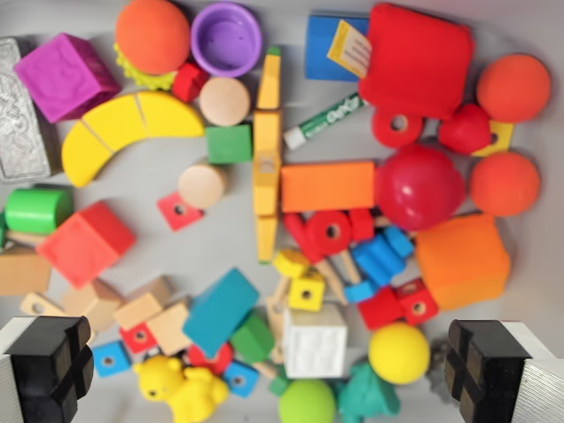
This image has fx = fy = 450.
1. Tell me the distance from the camera to the blue block located at (320, 47). Answer in a sentence.
The depth is 38.8 cm.
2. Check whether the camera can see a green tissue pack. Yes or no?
no
